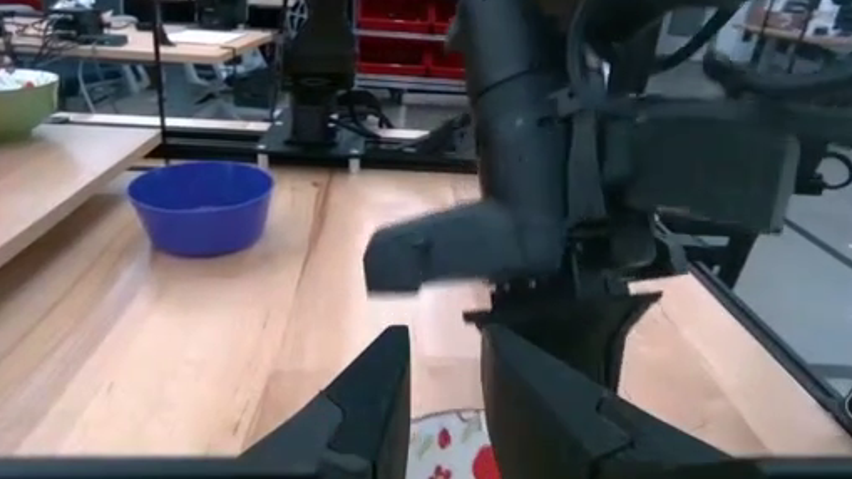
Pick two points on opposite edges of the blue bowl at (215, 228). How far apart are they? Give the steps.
Real size ≈ 10.0 cm
Opposite edges: (136, 210), (266, 210)
Apparent size = 266 - 136 = 130 px
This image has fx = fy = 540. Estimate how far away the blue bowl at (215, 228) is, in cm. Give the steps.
Depth = focal length * real size / apparent size = 540 * 10.0 / 130 = 41.5 cm
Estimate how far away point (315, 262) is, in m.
0.45
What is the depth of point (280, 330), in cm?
36.6
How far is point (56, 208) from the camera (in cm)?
41.1
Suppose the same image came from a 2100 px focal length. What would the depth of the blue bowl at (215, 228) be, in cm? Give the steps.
Depth = focal length * real size / apparent size = 2100 * 10.0 / 130 = 161.5 cm
